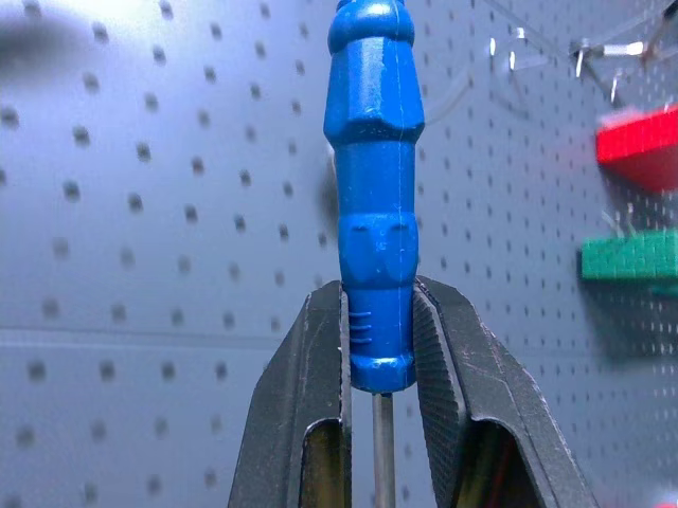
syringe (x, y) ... No syringe in view
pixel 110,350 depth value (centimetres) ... 18
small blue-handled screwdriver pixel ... 375,201
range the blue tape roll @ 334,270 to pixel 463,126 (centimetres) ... No blue tape roll in this image
